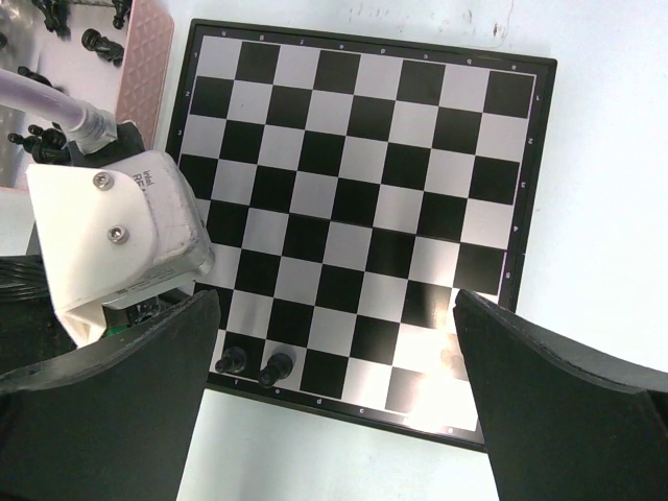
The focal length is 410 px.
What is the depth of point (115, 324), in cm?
15.4
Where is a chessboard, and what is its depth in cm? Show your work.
Position in the image: (360, 171)
Edges: (310, 410), (373, 39)
Span in pixels = √((373 - 310)² + (410 - 39)²) = 376 px
Real span ≈ 27.9 cm
Depth = focal length × real span / span in pixels = 410 × 27.9 / 376 = 30.4 cm
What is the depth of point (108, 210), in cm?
12.3
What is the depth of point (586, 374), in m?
0.074
